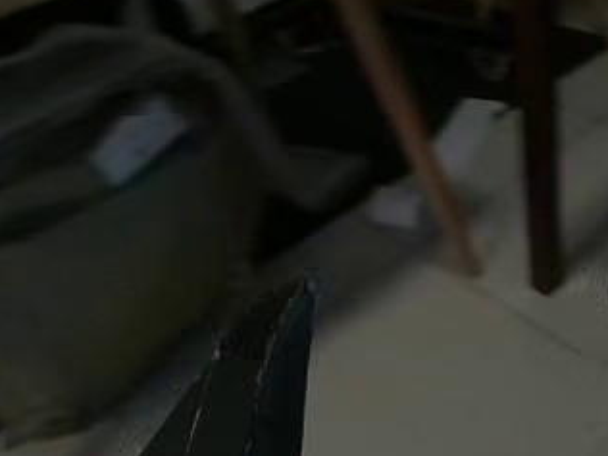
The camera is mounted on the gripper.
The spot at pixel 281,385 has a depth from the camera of 9.5 cm.
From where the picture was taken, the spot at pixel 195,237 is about 111.8 cm away.
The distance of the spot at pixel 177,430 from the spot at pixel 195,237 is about 104.2 cm.
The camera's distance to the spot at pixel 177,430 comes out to 8.5 cm.
